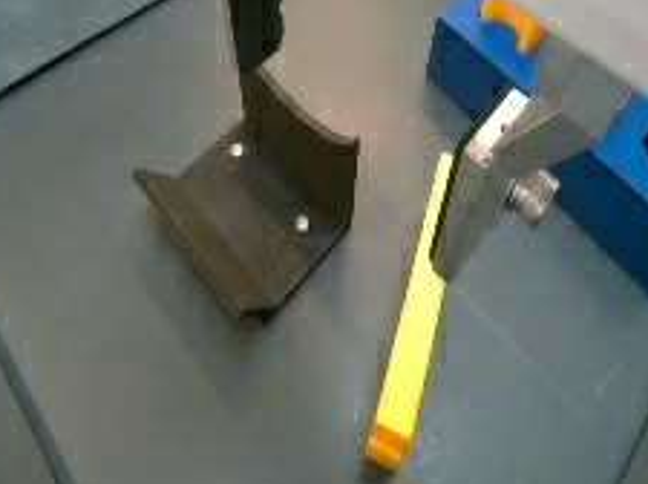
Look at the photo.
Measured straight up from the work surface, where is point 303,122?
roughly 5.6 cm
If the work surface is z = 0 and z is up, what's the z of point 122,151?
roughly 0.0 cm
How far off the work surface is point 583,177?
roughly 3.1 cm
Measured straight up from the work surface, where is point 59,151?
roughly 0.0 cm
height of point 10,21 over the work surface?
roughly 3.1 cm
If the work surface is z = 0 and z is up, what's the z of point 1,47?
roughly 2.2 cm
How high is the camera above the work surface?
roughly 28.2 cm
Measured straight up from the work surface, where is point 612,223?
roughly 2.0 cm
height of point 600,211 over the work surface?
roughly 2.1 cm
